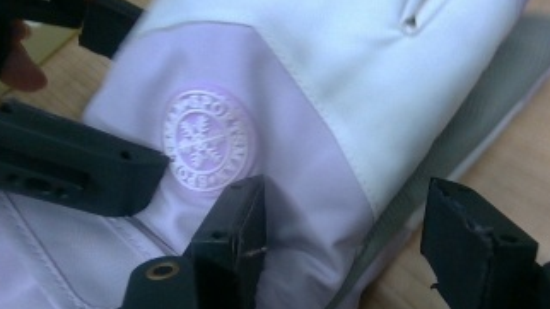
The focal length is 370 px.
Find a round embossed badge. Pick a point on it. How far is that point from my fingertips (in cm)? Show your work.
Where the fingertips would meet: at (337, 212), depth: about 11.2 cm
Round embossed badge: at (207, 127), depth: about 9.6 cm
Ahead = object depth - fingertip depth = 9.6 - 11.2 = -1.6 cm
Right of the fingertips: about -3.5 cm
Down from the fingertips: about -2.3 cm
Total distance = sqrt(ahead^2 + right^2 + down^2) = sqrt((-1.6)^2 + (-3.5)^2 + (-2.3)^2) = 4.5 cm
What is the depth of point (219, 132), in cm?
9.5
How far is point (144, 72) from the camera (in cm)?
9.6
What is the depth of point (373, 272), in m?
0.12
